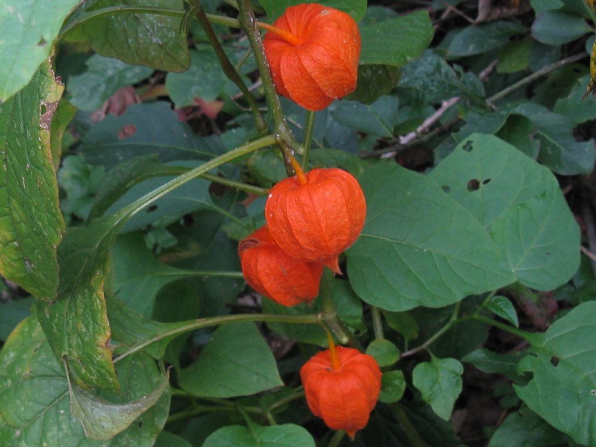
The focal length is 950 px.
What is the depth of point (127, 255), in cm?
55.5
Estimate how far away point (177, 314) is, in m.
0.554
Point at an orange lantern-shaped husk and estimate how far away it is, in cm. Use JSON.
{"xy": [316, 215], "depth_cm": 38.2}
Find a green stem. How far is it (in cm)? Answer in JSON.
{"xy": [223, 320], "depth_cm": 47.7}
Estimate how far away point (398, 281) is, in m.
0.495
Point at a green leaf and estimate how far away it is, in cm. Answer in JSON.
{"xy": [419, 245], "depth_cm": 49.6}
